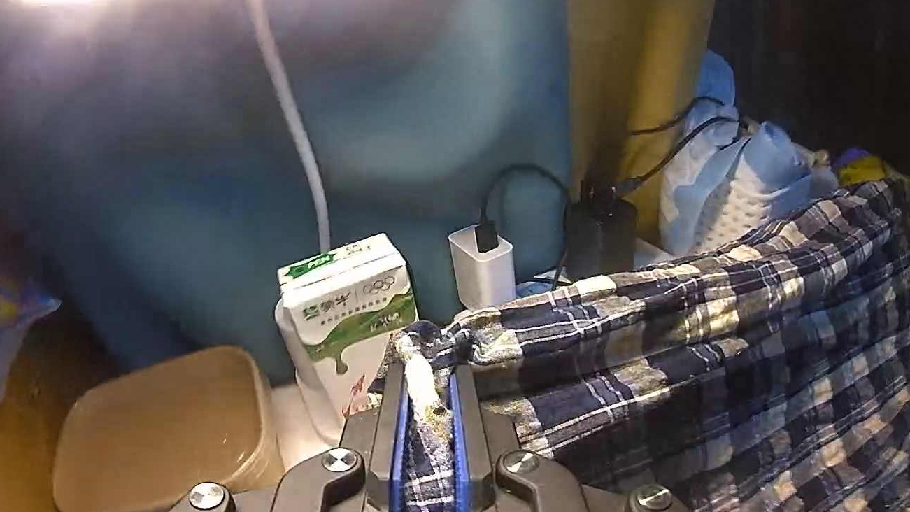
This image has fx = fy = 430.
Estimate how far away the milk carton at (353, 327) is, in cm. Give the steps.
Actual size ≈ 6.3 cm
Endpoints: (303, 346), (415, 304)
Size in pixels = sqrt((415 - 303)^2 + (346 - 304)^2) = 120 px
Distance from the camera = focal length * actual size / size in pixels = 430 * 6.3 / 120 = 22.6 cm
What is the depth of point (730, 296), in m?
0.131
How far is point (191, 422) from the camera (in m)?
0.216
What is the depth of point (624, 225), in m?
0.280
